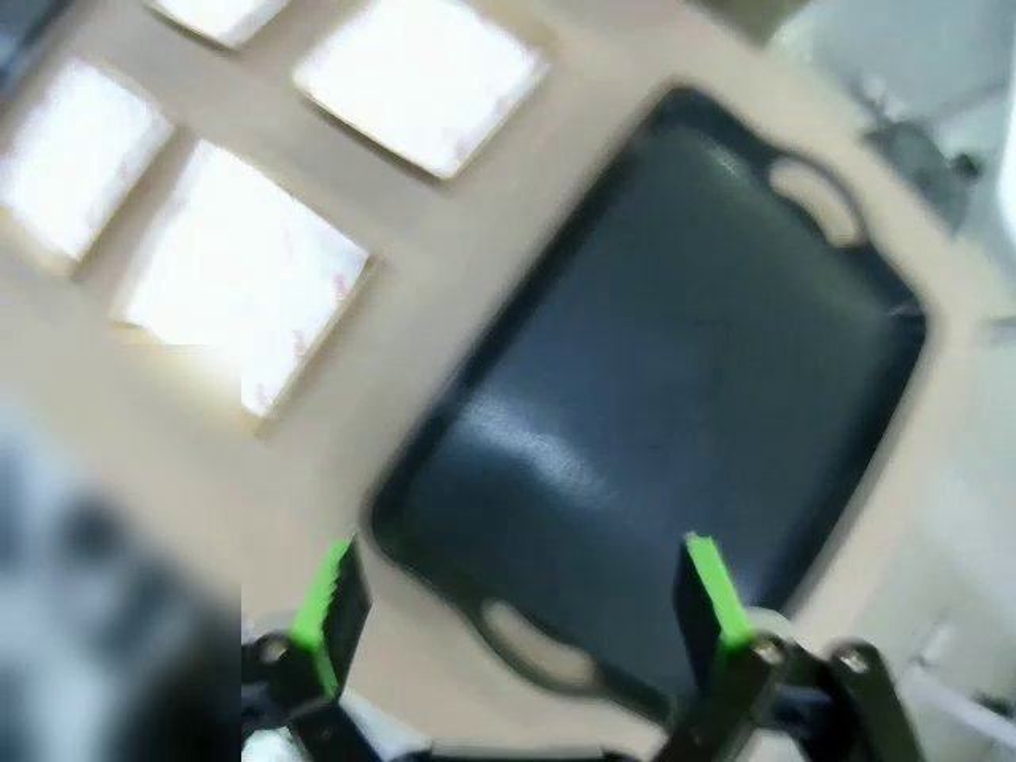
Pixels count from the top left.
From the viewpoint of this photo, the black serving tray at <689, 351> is 38 centimeters away.
